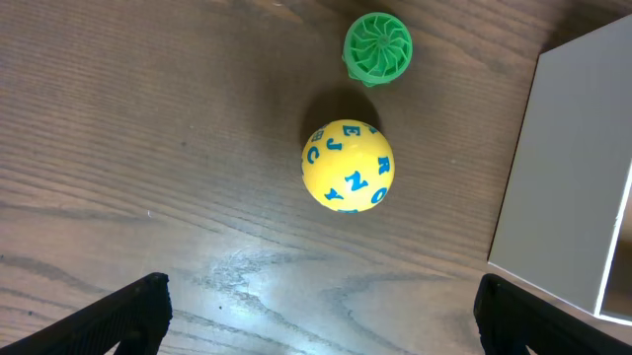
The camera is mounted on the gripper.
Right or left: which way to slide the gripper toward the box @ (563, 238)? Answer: right
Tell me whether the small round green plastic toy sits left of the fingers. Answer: no
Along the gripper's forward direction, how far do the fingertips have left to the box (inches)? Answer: 4
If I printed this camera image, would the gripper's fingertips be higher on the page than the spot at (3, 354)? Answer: yes
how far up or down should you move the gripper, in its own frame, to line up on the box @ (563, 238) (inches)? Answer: down: 2
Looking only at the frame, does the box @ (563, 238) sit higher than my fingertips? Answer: yes
